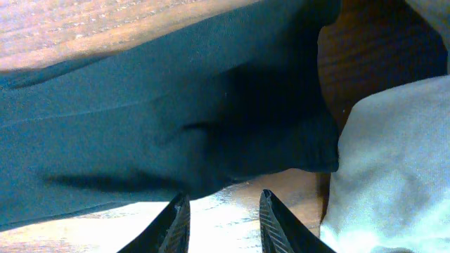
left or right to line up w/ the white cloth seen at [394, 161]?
Right for the white cloth seen at [394, 161].
